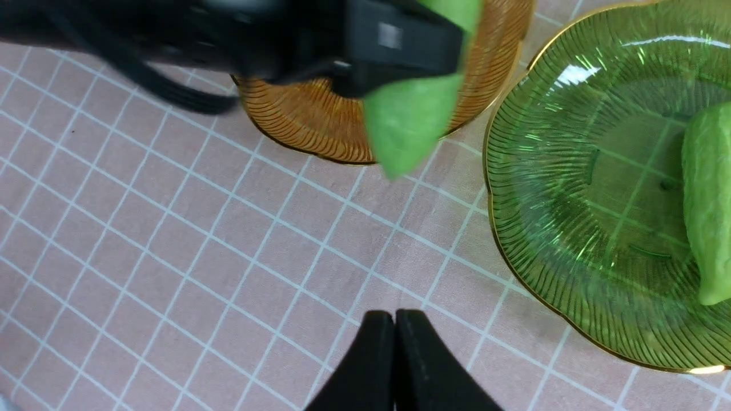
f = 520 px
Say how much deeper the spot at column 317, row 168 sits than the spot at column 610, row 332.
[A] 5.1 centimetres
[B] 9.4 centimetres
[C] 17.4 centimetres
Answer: B
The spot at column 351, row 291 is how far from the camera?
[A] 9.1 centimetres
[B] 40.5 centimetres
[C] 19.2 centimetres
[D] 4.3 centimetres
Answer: B
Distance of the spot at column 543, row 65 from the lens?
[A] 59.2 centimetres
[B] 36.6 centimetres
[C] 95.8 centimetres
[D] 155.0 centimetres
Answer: B
